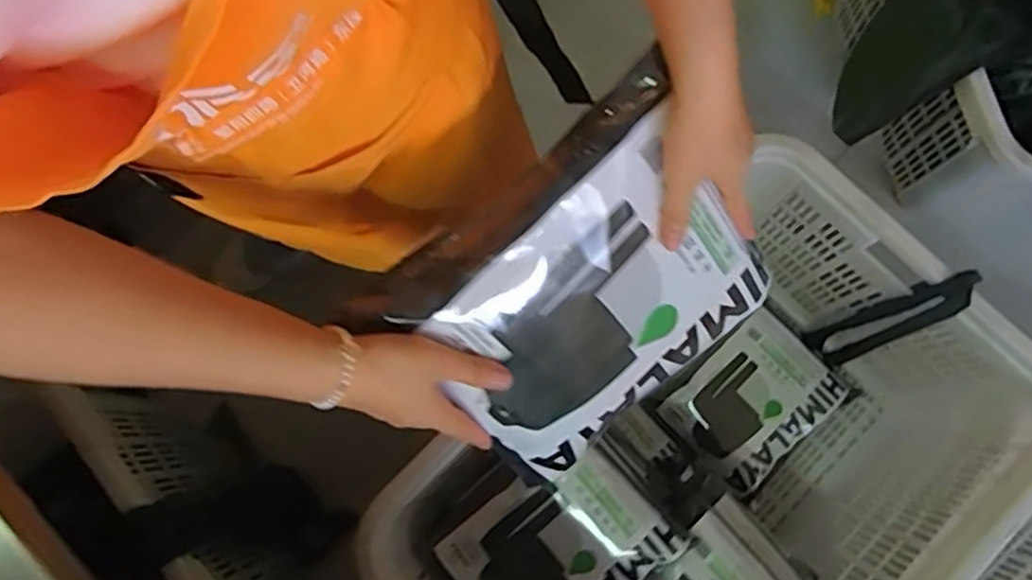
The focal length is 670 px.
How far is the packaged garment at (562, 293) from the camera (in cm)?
50.1
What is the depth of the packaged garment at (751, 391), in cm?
119.1
